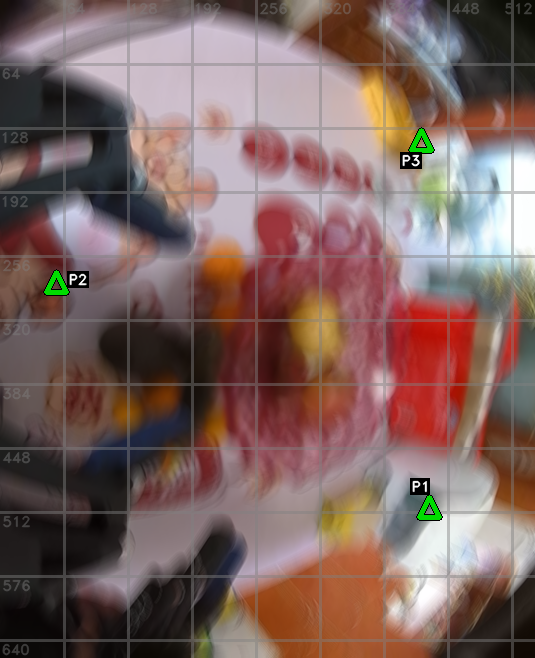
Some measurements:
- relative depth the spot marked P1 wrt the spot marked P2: 11.3 centimetres
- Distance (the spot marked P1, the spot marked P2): 62.1 centimetres
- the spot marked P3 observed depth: 33.6 centimetres
